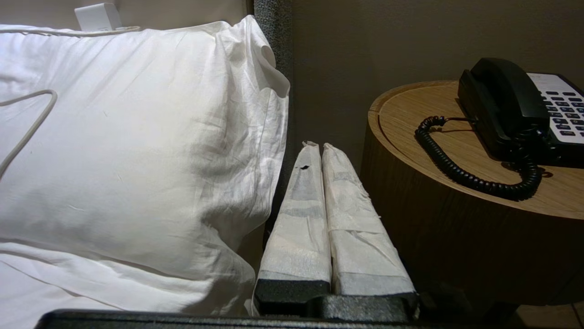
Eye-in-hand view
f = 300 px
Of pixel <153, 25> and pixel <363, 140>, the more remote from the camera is pixel <363, 140>.
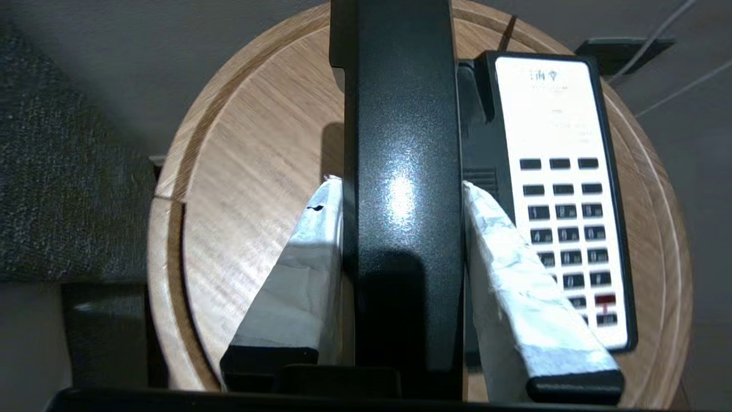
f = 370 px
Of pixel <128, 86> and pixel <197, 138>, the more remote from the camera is pixel <128, 86>.
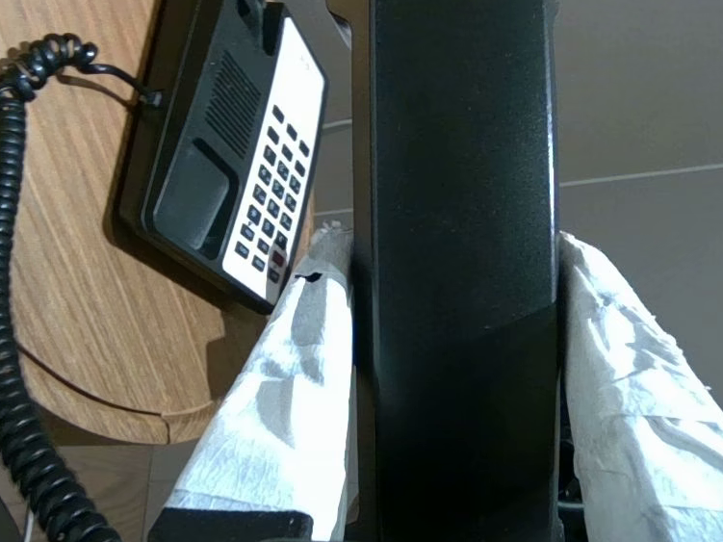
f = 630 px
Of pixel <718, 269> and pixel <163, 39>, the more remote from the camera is pixel <718, 269>.
